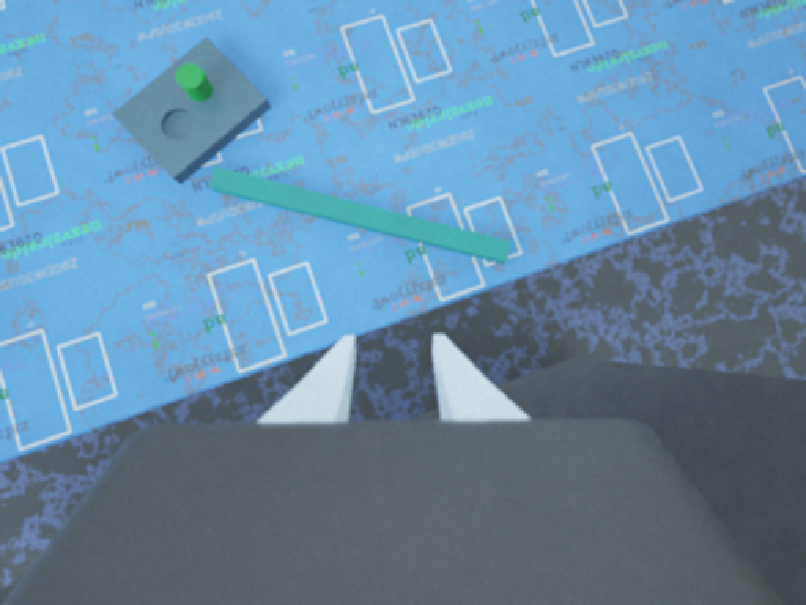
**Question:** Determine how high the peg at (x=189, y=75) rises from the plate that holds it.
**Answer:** approx. 1.7 cm

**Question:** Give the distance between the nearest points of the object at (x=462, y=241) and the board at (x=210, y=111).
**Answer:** approx. 1.3 cm

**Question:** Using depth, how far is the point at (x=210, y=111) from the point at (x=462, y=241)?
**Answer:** approx. 24.2 cm

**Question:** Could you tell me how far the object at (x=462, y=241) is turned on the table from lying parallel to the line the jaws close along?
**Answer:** approx. 14°

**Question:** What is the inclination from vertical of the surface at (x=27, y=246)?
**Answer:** approx. 90°

